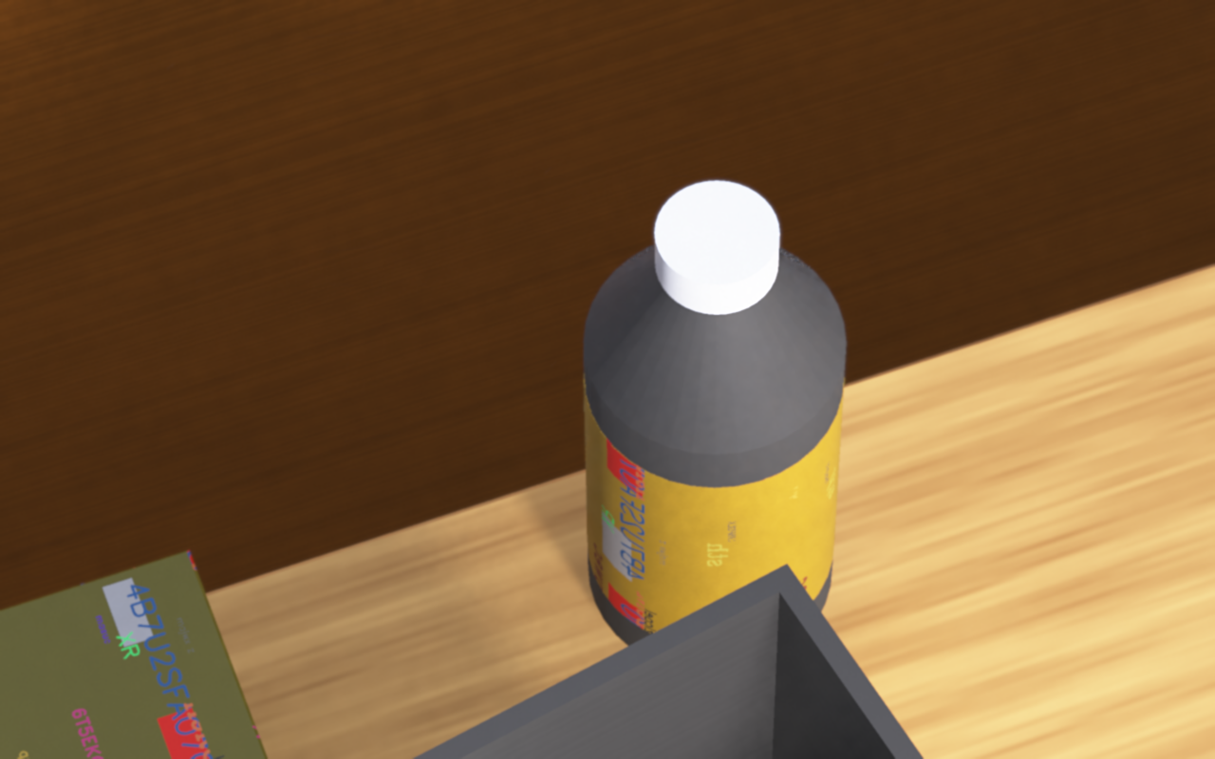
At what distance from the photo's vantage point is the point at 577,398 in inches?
79.24

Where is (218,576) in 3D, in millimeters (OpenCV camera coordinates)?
(-150, 76, 2025)

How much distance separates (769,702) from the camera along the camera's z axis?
3.926ft

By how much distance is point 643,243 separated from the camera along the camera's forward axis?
193.8 centimetres

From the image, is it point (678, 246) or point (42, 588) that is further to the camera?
point (42, 588)

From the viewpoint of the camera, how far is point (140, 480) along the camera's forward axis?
1.946m

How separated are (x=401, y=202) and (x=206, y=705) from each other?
563 millimetres

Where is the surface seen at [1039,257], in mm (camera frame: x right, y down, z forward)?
(169, -48, 2053)

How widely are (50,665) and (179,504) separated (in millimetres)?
652

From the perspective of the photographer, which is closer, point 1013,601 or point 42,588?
point 1013,601

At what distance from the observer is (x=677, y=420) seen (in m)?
1.294

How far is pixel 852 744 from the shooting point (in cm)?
115.7

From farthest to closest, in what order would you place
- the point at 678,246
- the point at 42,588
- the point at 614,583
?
the point at 42,588 > the point at 614,583 > the point at 678,246

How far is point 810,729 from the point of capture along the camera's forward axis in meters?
1.182

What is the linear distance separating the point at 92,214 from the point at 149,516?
20.6 centimetres

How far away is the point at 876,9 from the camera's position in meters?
1.866

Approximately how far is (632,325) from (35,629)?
171 mm

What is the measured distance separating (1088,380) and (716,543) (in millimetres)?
155

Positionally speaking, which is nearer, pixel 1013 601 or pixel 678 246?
pixel 678 246

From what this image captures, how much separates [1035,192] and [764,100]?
0.165 m

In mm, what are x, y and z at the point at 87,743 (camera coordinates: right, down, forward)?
(-129, 90, 1308)

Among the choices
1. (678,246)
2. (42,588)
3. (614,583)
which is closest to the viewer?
(678,246)

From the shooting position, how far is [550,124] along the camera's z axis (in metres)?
1.851
